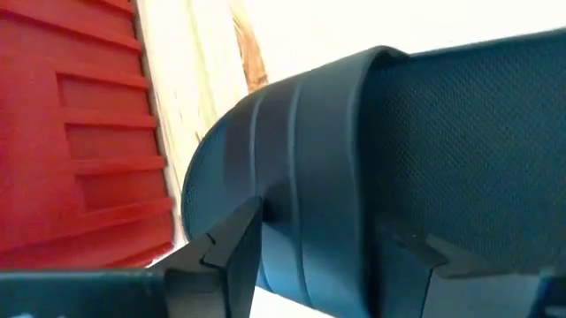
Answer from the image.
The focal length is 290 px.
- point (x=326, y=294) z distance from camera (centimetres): 10
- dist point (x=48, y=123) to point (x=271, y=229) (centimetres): 13
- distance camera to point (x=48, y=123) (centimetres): 15
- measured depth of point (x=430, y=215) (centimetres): 10
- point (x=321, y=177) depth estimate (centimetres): 9
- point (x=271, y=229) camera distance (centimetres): 10
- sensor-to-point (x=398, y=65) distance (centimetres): 10
